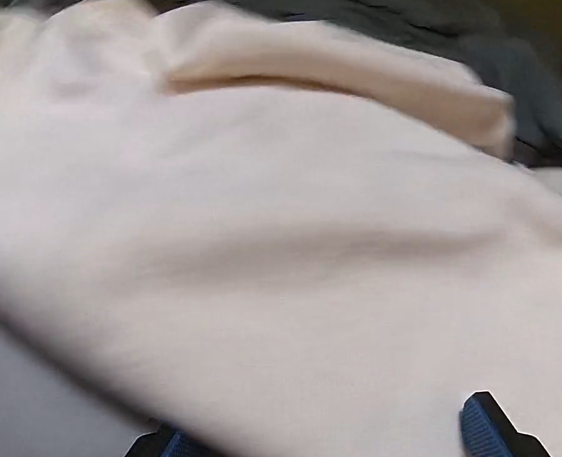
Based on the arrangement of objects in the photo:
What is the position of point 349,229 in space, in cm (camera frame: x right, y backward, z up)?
(2.3, -12.9, 0.0)

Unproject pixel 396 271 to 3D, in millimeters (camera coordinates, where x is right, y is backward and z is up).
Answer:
(40, -129, -15)

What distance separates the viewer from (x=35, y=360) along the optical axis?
0.10 metres

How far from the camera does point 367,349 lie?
0.11 meters

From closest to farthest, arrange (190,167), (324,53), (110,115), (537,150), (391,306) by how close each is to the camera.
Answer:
(391,306) < (190,167) < (110,115) < (324,53) < (537,150)

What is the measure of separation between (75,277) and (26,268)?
22 millimetres

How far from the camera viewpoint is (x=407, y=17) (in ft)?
2.34

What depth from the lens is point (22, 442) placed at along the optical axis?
0.09 m

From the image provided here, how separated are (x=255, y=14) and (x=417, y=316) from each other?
28.02 inches

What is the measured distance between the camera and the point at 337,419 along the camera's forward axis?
96mm

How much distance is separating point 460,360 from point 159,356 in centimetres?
9.5

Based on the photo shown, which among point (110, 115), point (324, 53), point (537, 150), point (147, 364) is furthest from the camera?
point (537, 150)

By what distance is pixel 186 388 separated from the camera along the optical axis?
3.78 inches

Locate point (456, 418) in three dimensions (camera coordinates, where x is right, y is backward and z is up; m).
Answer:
(0.053, -0.099, -0.058)

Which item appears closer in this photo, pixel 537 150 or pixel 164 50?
pixel 164 50

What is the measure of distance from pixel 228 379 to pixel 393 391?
0.161 feet

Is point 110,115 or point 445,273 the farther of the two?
point 110,115

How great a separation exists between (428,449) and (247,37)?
20.4cm

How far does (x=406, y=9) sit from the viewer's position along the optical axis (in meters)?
0.70

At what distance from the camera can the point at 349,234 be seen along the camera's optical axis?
5.07 inches

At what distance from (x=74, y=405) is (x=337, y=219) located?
0.10m

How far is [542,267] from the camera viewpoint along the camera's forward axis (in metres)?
0.14
